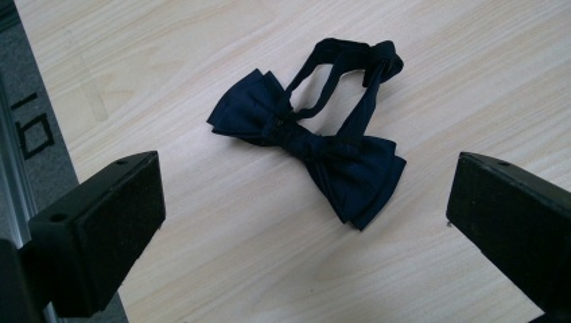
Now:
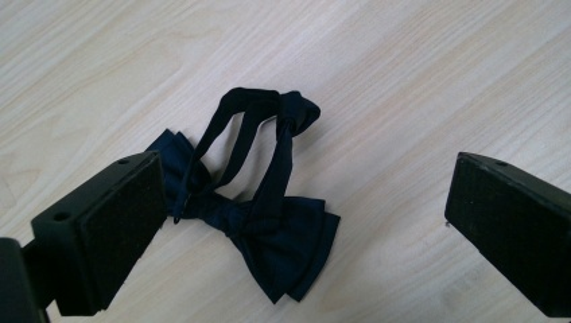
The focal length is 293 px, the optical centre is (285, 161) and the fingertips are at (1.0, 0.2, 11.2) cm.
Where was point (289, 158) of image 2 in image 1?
[373, 102]
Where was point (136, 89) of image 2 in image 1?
[231, 33]
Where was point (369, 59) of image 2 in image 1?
[446, 33]
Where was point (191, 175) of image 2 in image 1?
[279, 108]
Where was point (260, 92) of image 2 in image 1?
[351, 43]
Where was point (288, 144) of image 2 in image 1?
[376, 89]
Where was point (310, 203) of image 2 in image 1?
[384, 144]
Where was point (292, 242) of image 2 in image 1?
[365, 174]
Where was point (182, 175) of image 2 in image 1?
[269, 108]
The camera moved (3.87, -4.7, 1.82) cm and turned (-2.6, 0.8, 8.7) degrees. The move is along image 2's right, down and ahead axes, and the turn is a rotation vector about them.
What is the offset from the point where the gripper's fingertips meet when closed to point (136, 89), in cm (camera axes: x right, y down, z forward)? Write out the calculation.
Match in image 1: (231, 33)
Lens distortion: small
Corrected for the turn = (231, 33) rotated by (2.6, -0.8, -8.7) degrees = (205, 27)
Disparity in x = 205 − 136 = 69 px
Pixels from centre = 205 − 285 = -80 px
Depth = (focal length × move right − pixels from centre × move ahead) / disparity = (293 × 3.87 − (-80) × 1.82) / 69 = (1133.91 − (-145.6)) / 69 = 1279.51 / 69 = 18.5 cm
Right of the camera = (x − centre x) × depth / focal length = (136 − 285) × 18.5 / 293 = -9.4 cm
Down from the camera = (y − centre y) × depth / focal length = (89 − 161) × 18.5 / 293 = -4.5 cm
Offset = (right, down, depth) − fingertips = (-9.4, -4.5, 18.5) − (1.0, 0.2, 11.2) = (-10.4, -4.7, 7.3) cm
Would the fingertips close on that exact spot? no
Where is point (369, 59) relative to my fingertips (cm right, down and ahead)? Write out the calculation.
Match in image 1: (446, 33)
Lens distortion: small
Corrected for the turn = (446, 33) rotated by (2.6, -0.8, -8.7) degrees = (422, -5)
Disparity in y = -5 − 59 = -64 px
Pixels from centre = -5 − 161 = -166 px
Depth = (focal length × move down − pixels from centre × move ahead) / disparity = (293 × (-4.7) − (-166) × 1.82) / (-64) = (-1377.1 − (-302.12)) / (-64) = -1074.98 / (-64) = 16.8 cm
Right of the camera = (x − centre x) × depth / focal length = (369 − 285) × 16.8 / 293 = 4.8 cm
Down from the camera = (y − centre y) × depth / focal length = (59 − 161) × 16.8 / 293 = -5.8 cm
Offset = (right, down, depth) − fingertips = (4.8, -5.8, 16.8) − (1.0, 0.2, 11.2) = (3.8, -6.0, 5.6) cm
Would the fingertips close on that exact spot? no
